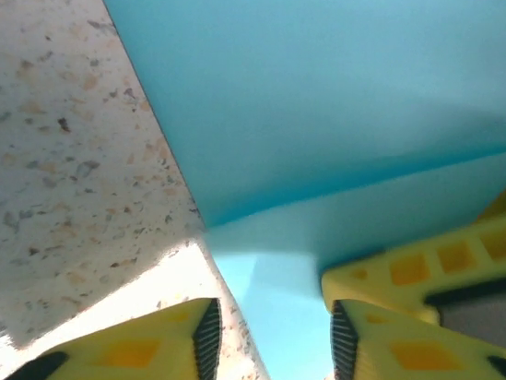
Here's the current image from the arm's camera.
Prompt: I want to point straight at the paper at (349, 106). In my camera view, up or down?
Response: up

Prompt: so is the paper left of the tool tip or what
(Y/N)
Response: N

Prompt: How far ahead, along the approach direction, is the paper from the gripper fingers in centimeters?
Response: approx. 7 centimetres

